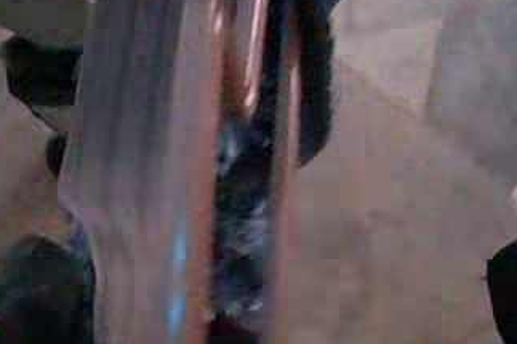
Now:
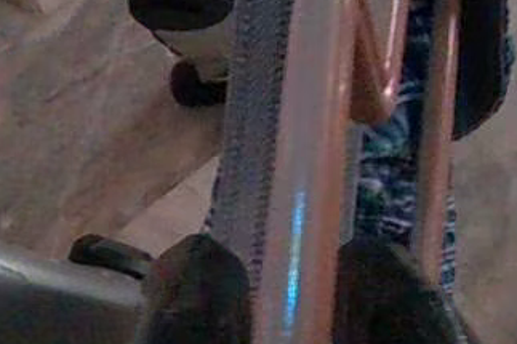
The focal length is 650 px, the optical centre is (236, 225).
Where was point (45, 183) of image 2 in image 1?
out of view
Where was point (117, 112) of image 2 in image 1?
out of view
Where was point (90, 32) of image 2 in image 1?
out of view
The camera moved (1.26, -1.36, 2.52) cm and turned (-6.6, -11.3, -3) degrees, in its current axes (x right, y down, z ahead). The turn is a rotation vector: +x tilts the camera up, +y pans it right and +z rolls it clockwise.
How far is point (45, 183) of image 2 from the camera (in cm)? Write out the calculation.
Same point in image 1: out of view, so can't triangulate
Depth by eye ≈ 85.2 cm
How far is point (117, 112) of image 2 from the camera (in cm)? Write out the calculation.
Same point in image 1: out of view, so can't triangulate
Depth by eye ≈ 83.9 cm
